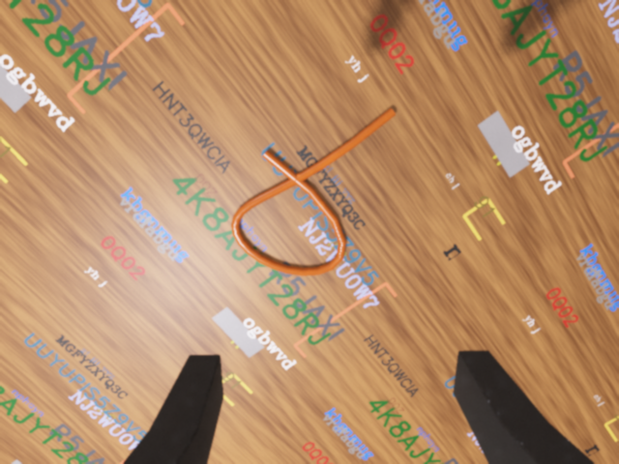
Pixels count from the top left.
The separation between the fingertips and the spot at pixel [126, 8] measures 25.9 centimetres.
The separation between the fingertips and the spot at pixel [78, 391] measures 31.7 centimetres.
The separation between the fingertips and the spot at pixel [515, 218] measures 24.5 centimetres.
